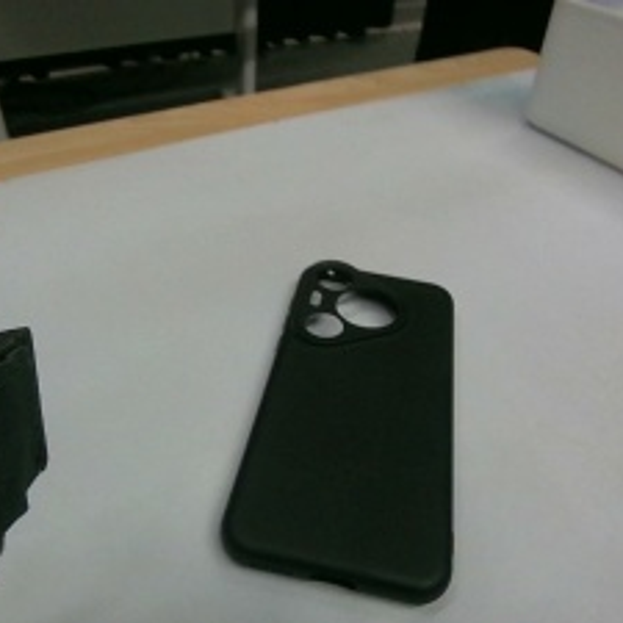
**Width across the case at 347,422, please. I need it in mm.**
75 millimeters

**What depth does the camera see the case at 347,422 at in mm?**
236 millimeters

